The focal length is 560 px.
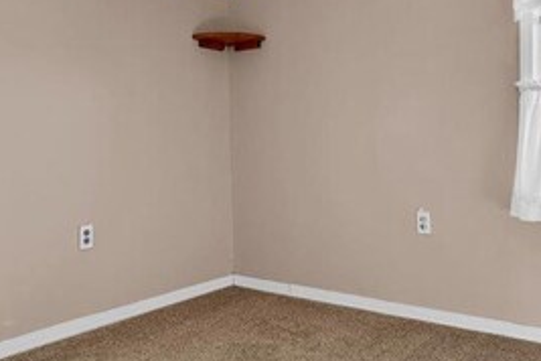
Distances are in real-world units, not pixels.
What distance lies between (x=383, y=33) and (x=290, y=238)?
1.44 meters

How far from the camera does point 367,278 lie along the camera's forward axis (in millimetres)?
3345

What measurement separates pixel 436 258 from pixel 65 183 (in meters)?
2.05

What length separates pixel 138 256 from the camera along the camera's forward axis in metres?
3.43

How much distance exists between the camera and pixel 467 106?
287cm

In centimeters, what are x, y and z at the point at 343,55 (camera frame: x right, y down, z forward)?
(46, -77, 334)

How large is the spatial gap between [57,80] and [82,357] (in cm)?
139

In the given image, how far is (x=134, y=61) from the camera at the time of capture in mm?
3337

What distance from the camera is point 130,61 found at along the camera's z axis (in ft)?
10.9

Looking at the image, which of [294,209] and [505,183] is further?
[294,209]

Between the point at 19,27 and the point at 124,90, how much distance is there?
650 millimetres

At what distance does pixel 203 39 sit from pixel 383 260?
1.79 m

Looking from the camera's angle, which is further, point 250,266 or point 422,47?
point 250,266

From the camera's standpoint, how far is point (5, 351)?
2853mm

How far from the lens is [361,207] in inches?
132

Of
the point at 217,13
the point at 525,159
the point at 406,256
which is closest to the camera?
the point at 525,159

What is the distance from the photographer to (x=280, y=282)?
375cm

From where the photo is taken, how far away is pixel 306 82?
352cm

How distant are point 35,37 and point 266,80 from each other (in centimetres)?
142

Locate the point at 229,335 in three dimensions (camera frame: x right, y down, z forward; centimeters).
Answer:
(-20, 80, 301)

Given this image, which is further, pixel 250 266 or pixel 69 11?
pixel 250 266

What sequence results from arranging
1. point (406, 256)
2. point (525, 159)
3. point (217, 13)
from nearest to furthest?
1. point (525, 159)
2. point (406, 256)
3. point (217, 13)

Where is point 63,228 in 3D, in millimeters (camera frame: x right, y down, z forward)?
(-1071, 241, 3075)
